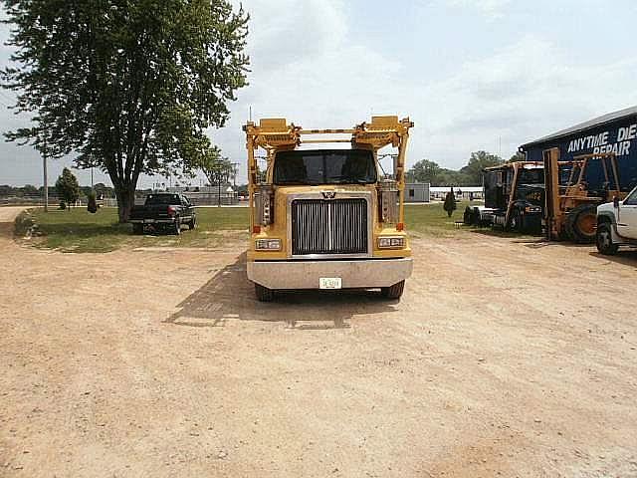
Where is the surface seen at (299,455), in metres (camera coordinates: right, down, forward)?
(-0.13, 1.46, 3.70)

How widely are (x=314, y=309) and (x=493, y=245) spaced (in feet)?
35.9

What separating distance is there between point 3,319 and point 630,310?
351 inches

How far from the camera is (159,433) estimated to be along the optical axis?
158 inches

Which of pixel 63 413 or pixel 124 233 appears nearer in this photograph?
pixel 63 413

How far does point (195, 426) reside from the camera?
4.13 meters

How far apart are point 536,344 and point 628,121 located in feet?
55.4

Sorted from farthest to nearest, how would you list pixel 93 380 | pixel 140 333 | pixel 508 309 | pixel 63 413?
pixel 508 309 > pixel 140 333 > pixel 93 380 > pixel 63 413

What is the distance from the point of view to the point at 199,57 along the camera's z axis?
26.2 m

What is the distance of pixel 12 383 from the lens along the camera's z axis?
503 centimetres

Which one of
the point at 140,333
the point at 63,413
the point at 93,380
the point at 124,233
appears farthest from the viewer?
the point at 124,233

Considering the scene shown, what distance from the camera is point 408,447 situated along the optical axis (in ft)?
12.5

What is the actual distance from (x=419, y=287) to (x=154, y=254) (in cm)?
916

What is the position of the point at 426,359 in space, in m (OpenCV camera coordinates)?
(1.13, 1.27, 5.75)

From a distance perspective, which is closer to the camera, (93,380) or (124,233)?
(93,380)

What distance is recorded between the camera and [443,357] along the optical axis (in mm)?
5852

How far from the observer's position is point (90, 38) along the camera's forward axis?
83.4ft

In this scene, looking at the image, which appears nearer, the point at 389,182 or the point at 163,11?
the point at 389,182

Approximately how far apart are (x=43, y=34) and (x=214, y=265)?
1848 cm

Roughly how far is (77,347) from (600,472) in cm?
535

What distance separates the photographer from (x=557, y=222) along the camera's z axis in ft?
59.8

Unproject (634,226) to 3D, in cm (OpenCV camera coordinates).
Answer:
(741, -29, 1285)

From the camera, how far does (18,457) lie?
3650mm
